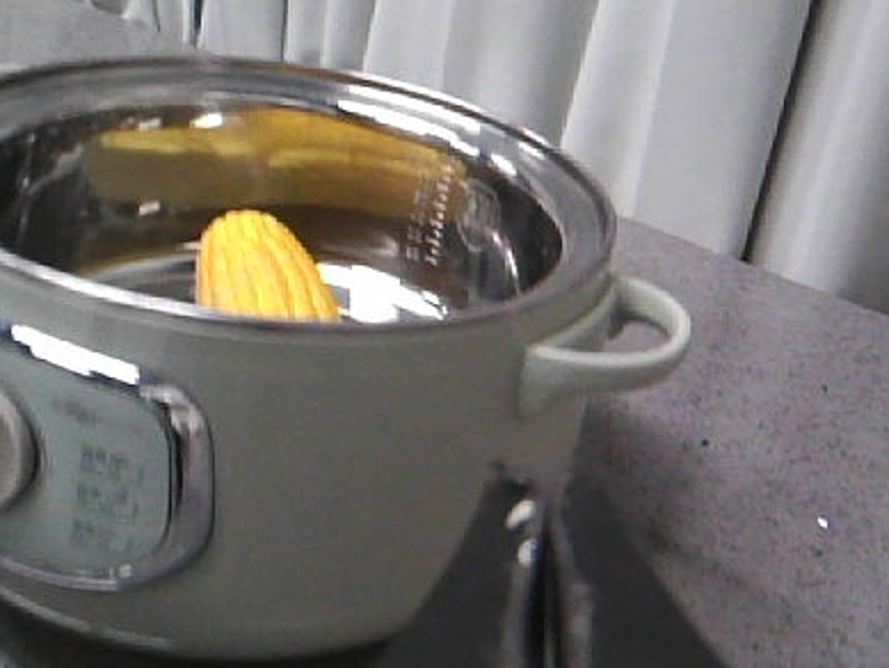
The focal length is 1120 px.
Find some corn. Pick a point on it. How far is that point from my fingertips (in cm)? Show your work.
Where the fingertips would meet: pixel (552, 550), depth: about 11.7 cm
Corn: pixel (254, 268), depth: about 41.4 cm
Ahead = object depth - fingertip depth = 41.4 - 11.7 = 29.7 cm
Right of the fingertips: about -10.8 cm
Down from the fingertips: about -2.4 cm
Distance = sqrt(ahead^2 + right^2 + down^2) = sqrt(29.7^2 + (-10.8)^2 + (-2.4)^2) = 31.7 cm
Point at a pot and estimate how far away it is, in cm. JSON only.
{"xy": [167, 474], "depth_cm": 29.8}
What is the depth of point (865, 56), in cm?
67.8
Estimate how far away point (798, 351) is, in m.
0.644
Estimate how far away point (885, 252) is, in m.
0.729
